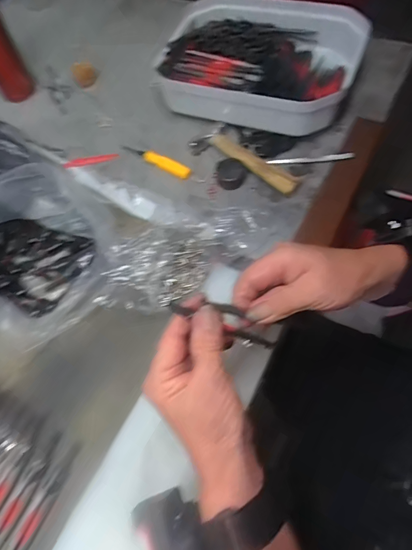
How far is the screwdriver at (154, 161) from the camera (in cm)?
50.4
